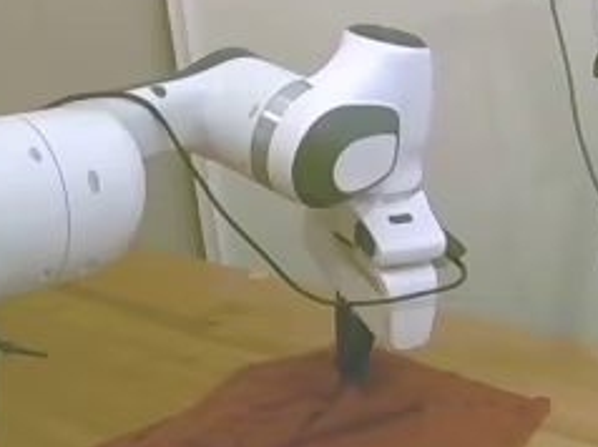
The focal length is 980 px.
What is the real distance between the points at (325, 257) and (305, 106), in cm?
23.9
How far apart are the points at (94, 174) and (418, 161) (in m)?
0.343
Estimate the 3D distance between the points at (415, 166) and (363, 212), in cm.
6.0
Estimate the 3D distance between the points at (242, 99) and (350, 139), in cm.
9.7
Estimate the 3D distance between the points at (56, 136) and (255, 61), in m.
0.265
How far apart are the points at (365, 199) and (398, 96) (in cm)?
9.7
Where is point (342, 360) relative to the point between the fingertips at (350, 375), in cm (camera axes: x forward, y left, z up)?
-1.2, 0.8, 1.7
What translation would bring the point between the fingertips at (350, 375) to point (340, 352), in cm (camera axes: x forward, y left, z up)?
-0.8, 1.0, 2.4
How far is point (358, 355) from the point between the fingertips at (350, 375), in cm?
3.6
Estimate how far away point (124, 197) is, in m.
0.597
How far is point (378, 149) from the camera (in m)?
0.758
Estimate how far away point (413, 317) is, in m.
0.810
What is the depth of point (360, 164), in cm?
75.2
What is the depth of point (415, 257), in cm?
80.1
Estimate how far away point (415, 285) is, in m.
0.805
